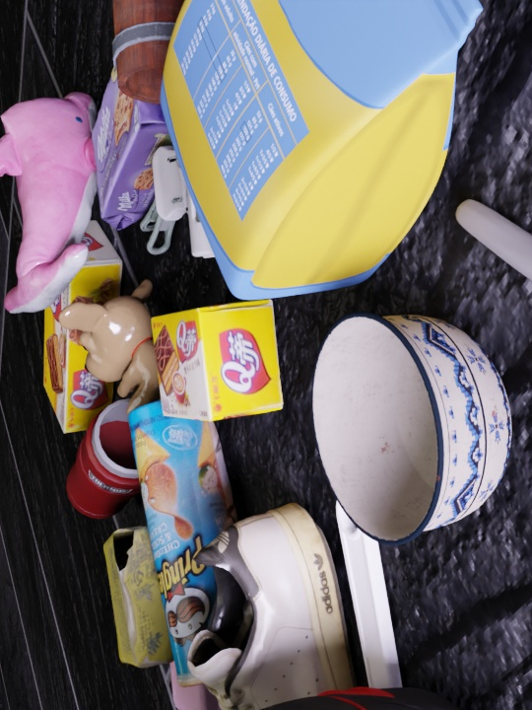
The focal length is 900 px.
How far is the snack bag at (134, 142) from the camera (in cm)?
79.5
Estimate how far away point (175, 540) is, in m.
0.716
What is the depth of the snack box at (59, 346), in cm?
106.3
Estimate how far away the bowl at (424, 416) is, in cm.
45.7
